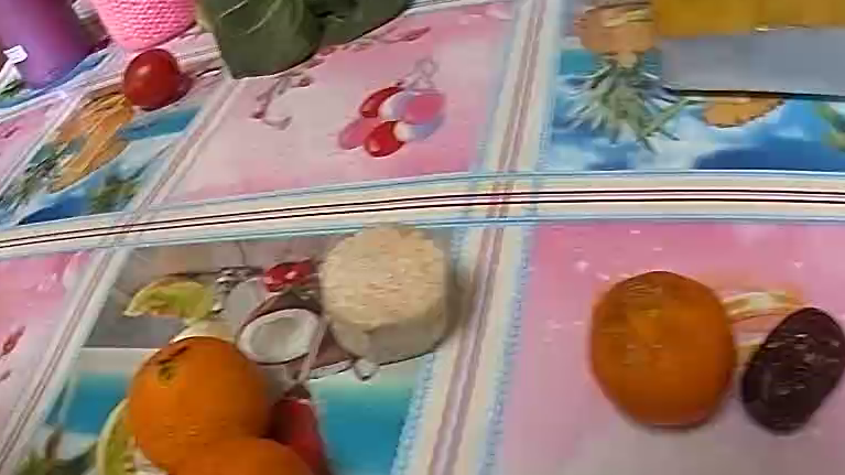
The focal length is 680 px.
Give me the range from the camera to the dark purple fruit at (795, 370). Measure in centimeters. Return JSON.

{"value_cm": 11.3}

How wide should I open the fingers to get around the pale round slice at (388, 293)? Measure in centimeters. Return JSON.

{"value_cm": 3.1}

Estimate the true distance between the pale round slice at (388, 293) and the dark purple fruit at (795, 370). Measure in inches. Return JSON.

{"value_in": 3.6}

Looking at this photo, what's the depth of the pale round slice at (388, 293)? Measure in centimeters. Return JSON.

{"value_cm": 15.6}

